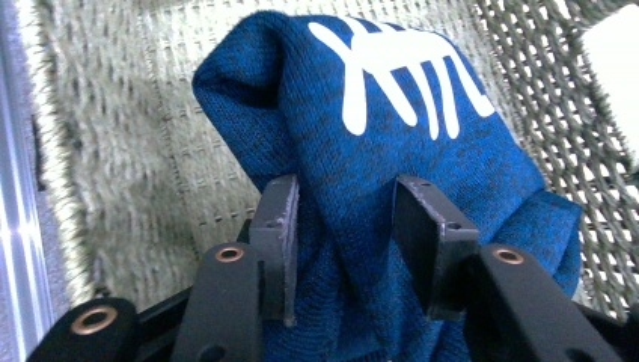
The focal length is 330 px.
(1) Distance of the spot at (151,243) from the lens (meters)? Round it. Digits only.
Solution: 0.15
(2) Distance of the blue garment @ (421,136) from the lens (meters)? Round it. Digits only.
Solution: 0.13
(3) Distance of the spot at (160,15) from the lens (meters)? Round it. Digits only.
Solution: 0.23
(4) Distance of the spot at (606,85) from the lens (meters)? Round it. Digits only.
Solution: 0.18
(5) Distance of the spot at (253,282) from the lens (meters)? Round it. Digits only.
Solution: 0.06
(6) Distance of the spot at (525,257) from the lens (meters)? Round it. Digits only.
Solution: 0.07
